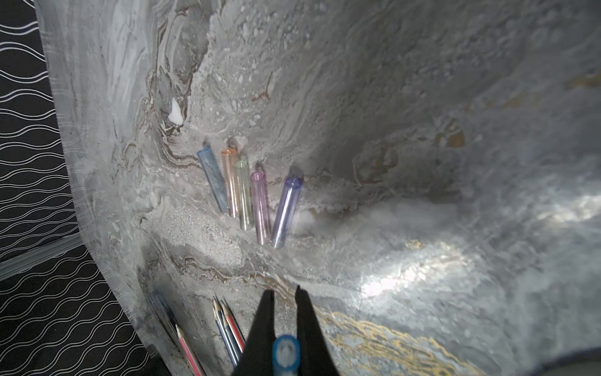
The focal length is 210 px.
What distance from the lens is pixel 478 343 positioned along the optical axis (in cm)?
9.3

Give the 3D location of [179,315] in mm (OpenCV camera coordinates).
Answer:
(-179, 198, 339)

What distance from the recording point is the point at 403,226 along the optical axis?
3.79 inches

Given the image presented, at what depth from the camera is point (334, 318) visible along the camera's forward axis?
0.140 metres

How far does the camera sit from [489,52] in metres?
0.066

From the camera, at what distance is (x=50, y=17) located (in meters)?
0.266

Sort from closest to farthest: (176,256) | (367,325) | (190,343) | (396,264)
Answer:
(396,264) < (367,325) < (176,256) < (190,343)

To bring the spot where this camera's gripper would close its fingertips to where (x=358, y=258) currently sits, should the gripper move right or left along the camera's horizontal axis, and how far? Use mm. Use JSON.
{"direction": "right", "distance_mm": 36}

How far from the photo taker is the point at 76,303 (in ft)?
2.239

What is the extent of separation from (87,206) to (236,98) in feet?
1.938

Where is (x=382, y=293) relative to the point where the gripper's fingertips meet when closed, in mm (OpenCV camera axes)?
(49, 4, 18)

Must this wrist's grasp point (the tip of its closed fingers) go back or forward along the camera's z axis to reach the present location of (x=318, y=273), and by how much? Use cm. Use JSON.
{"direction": "forward", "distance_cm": 4.1}

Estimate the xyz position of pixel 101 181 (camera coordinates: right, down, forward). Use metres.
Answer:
(-0.327, -0.003, 0.363)

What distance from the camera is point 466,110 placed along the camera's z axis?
0.073 metres

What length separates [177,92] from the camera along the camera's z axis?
0.164 meters

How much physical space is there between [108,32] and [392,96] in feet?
0.842

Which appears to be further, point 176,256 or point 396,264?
point 176,256

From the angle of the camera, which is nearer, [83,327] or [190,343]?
[190,343]

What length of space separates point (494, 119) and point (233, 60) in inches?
4.88

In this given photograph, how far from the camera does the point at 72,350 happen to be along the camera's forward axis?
0.627m

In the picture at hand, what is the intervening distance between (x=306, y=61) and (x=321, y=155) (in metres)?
0.042

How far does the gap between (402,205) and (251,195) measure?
95 mm

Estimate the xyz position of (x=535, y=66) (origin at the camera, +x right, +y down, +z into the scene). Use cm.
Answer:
(7.2, -3.2, 6.2)

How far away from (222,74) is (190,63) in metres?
0.033

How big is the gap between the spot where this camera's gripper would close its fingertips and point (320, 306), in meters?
0.061

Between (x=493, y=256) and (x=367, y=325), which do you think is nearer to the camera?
(x=493, y=256)

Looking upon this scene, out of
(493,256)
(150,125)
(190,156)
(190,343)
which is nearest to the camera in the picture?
(493,256)
